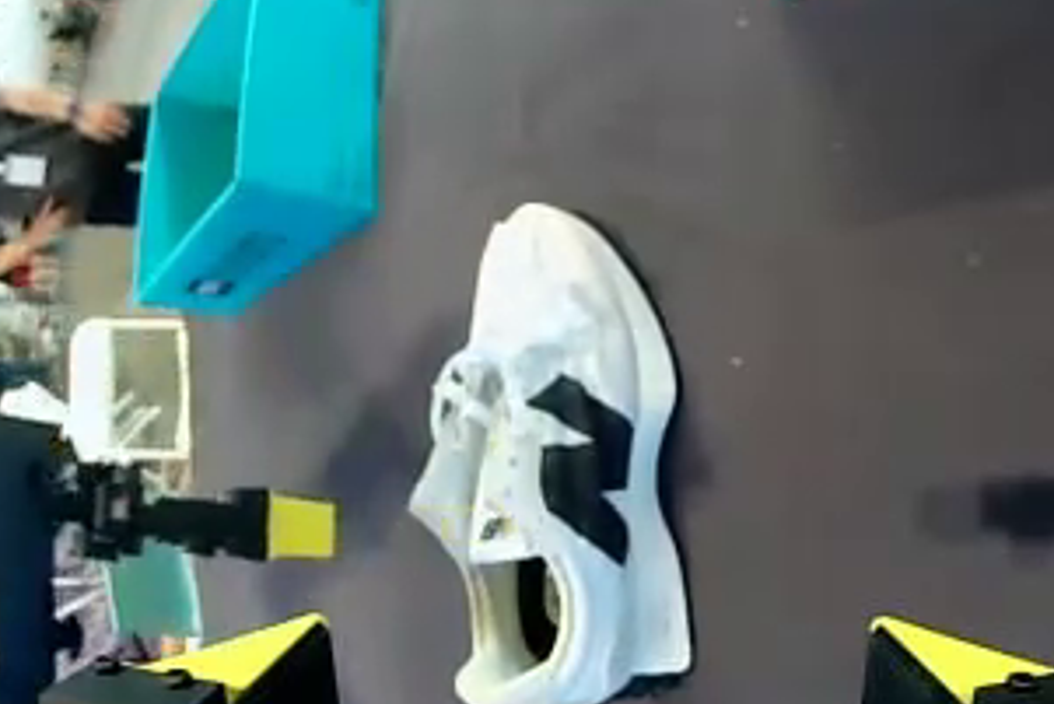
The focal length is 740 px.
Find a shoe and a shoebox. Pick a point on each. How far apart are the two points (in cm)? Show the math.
Shoe: pixel (548, 415), depth ≈ 37.2 cm
Shoebox: pixel (260, 113), depth ≈ 54.6 cm
Gap in the image plane ≈ 34.9 cm
Depth gap = 54.6 - 37.2 = 17.4 cm
Total distance = sqrt(gap in the image plane^2 + depth gap^2) = sqrt(34.9^2 + 17.4^2) = 39.0 cm
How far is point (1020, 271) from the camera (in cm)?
28.5
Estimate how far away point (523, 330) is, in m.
0.39
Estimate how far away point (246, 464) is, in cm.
82.1
